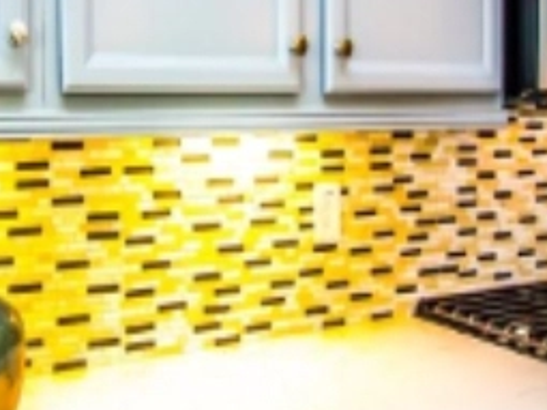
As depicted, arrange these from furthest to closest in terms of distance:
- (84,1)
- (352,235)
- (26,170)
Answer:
(352,235)
(26,170)
(84,1)

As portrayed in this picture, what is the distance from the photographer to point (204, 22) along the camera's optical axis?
1.13 meters

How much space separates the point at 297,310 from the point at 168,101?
0.66 m

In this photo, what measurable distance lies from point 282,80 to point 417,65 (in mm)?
271

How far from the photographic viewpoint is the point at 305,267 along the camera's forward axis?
1.64m

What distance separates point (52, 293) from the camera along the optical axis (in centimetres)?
138

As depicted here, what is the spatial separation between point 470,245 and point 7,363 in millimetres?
1145

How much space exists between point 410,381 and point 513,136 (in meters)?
0.77

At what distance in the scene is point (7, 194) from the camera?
1320mm

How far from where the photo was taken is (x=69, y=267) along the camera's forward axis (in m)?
1.39

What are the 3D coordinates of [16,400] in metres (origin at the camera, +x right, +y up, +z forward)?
(-0.36, -0.27, 1.10)

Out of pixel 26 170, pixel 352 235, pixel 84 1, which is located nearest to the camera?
pixel 84 1

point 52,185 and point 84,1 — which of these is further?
point 52,185

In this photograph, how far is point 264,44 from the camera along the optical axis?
1181 mm

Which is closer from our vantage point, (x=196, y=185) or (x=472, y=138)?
(x=196, y=185)

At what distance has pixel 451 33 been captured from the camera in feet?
4.48

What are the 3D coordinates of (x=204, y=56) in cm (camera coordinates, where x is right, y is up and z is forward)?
(-10, 22, 113)

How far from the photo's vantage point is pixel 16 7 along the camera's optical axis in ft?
3.27

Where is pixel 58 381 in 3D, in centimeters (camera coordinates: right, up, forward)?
(-37, -30, 138)

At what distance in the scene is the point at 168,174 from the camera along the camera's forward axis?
4.79ft

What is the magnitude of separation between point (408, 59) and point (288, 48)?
0.79ft

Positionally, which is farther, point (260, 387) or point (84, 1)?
point (260, 387)

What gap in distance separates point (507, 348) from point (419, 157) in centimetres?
46
